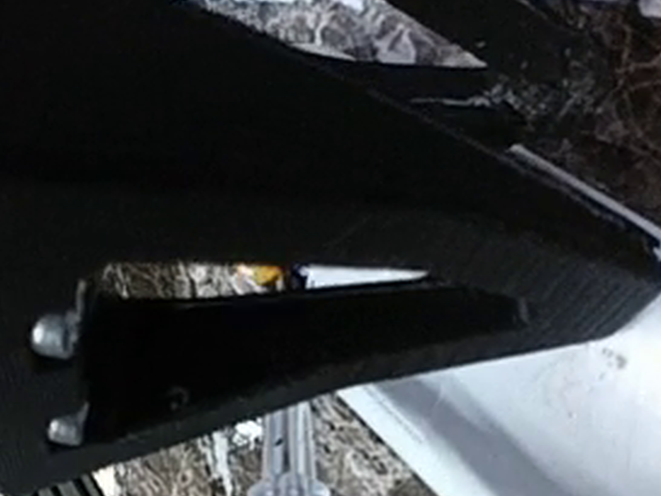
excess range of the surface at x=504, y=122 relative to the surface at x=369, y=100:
49 millimeters
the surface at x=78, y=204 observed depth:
48 millimeters
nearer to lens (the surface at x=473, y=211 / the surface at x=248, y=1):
The surface at x=473, y=211
